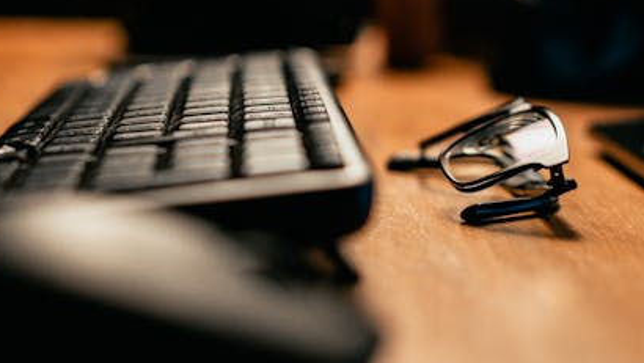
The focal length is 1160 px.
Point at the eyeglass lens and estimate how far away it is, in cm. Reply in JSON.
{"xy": [500, 146], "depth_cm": 54.6}
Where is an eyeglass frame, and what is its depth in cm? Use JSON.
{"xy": [504, 172], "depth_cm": 49.2}
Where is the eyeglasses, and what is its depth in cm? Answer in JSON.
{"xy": [500, 159], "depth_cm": 54.1}
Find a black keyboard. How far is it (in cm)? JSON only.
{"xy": [186, 143], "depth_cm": 47.9}
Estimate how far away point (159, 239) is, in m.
0.404
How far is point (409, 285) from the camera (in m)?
0.442
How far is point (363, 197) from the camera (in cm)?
43.1
